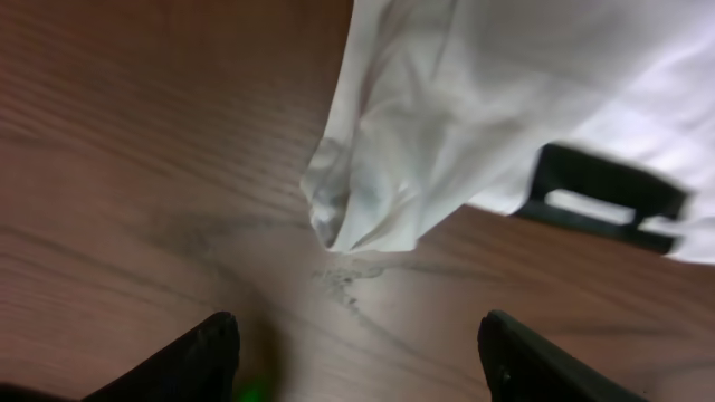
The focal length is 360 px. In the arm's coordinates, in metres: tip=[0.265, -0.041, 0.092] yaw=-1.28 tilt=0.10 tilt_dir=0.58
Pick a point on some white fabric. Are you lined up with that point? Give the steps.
White fabric: at (480, 78)
Going straight down, the gripper lands at: (363, 221)
Gap right in the image ≈ 0.051 m
Gap up in the image ≈ 0.060 m
Image right, in the arm's axes = (cos(yaw), sin(yaw)) = (cos(-1.28), sin(-1.28)) = (0.287, -0.958)
Image up, in the arm's axes = (-sin(yaw), cos(yaw)) = (0.958, 0.287)
Move = gap right × image right + gap up × image up = 0.051 × (0.287, -0.958) + 0.060 × (0.958, 0.287) = (0.072, -0.032) m
Goal = tip + move = (0.265, -0.041) + (0.072, -0.032) = (0.337, -0.073) m
Length of the move = √(0.072² + (-0.032)²) = 0.079 m
Lined up (within 0.02 m)? 0.079 ≥ 0.02, so no
